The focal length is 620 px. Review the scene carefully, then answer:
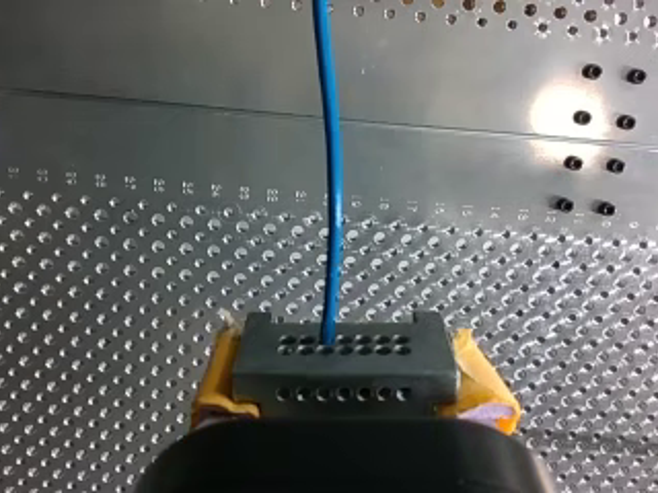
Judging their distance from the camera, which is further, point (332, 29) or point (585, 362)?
point (585, 362)

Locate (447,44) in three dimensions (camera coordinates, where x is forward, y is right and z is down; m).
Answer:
(0.411, 0.078, -0.133)

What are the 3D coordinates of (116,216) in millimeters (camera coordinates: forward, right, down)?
(444, -152, -21)

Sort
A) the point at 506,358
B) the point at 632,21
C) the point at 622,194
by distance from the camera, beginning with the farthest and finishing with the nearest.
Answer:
1. the point at 506,358
2. the point at 622,194
3. the point at 632,21

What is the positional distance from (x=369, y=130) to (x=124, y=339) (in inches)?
9.48

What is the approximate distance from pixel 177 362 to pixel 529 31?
0.344 meters

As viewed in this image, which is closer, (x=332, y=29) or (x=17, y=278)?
(x=332, y=29)

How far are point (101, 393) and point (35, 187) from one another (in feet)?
0.540

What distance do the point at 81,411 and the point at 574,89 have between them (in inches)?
17.23

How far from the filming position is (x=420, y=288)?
459mm

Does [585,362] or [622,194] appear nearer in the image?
[622,194]

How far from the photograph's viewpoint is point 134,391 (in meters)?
0.486

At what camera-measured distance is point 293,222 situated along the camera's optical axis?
0.445m

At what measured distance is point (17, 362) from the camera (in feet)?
1.560

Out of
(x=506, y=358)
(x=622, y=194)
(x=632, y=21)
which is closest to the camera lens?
(x=632, y=21)

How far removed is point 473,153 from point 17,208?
0.323m

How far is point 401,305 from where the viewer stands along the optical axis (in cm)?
46.3

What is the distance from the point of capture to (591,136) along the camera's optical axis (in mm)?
428

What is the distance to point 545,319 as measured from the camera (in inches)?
18.35

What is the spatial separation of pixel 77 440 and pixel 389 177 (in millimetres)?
323

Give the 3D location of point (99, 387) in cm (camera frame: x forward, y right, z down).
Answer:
(48.1, -17.8, 11.0)

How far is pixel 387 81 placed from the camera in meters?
0.418

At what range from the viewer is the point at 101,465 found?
0.501 metres
